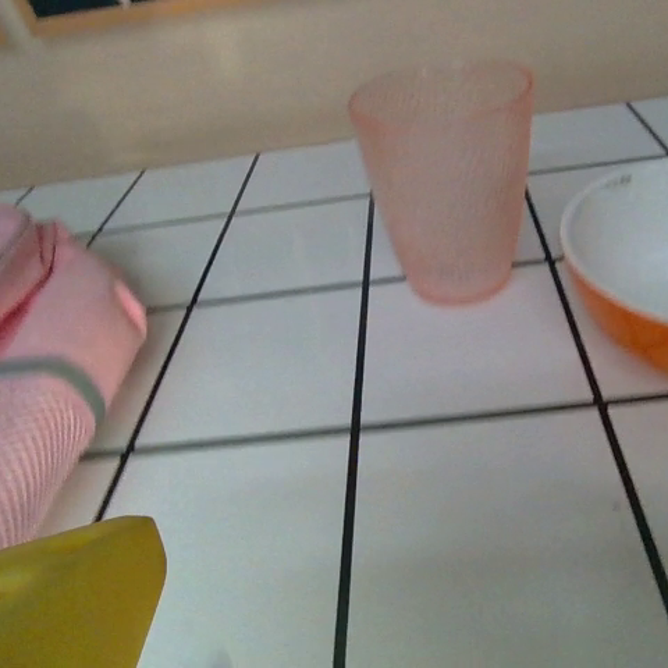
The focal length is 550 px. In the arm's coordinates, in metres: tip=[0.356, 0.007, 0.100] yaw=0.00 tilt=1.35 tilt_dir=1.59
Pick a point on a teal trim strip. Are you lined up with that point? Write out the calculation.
Teal trim strip: at (57, 368)
Going straight down, the gripper lands: below the image
Error right in the image ~ -0.150 m
Error up in the image ~ 0.110 m
Image right, in the arm's axes = (cos(yaw), sin(yaw)) = (cos(0.00), sin(0.00)) = (1.000, 0.000)
Image up, in the arm's axes = (-sin(yaw), cos(yaw)) = (0.000, 1.000)
Move = error right * image right + error up * image up = -0.150 * (1.000, 0.000) + 0.110 * (0.000, 1.000) = (-0.150, 0.110) m
New position = tip + move = (0.356, 0.007) + (-0.150, 0.110) = (0.206, 0.117) m
Distance to move = sqrt((-0.150)**2 + 0.110**2) = 0.186 m
Lined up (within 0.02 m)? 0.186 >= 0.02, so no
